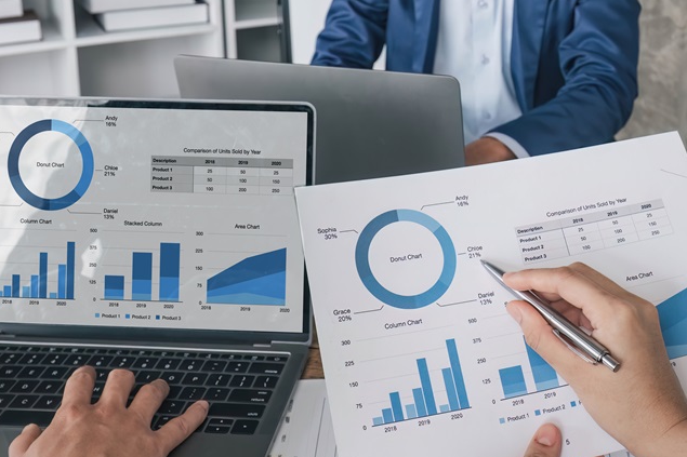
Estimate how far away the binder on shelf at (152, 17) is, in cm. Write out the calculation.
Edges: (98, 23), (208, 12)
Actual span ≈ 35.0 cm
Span in pixels = √((208 - 98)² + (23 - 12)²) = 111 px
Focal length ≈ 960 px
Distance from the camera = focal length × actual span / span in pixels = 960 × 35.0 / 111 = 302.7 cm
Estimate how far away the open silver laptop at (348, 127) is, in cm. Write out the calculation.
Edges: (181, 96), (462, 118)
Actual span ≈ 35.1 cm
Span in pixels = √((462 - 181)² + (118 - 96)²) = 282 px
Distance from the camera = focal length × actual span / span in pixels = 960 × 35.1 / 282 = 119.5 cm
